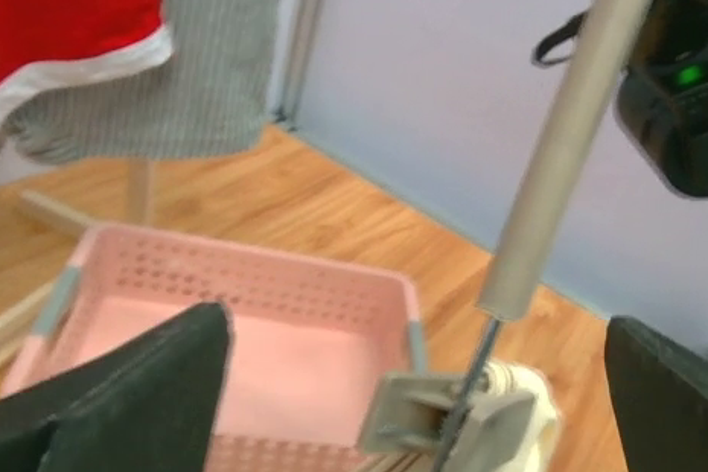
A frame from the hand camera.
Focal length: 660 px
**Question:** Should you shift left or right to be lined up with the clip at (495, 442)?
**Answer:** The clip at (495, 442)? right.

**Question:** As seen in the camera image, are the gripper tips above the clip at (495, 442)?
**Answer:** Yes.

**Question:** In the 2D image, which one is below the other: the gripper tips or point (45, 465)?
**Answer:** In the 2D image, point (45, 465) is below the gripper tips.

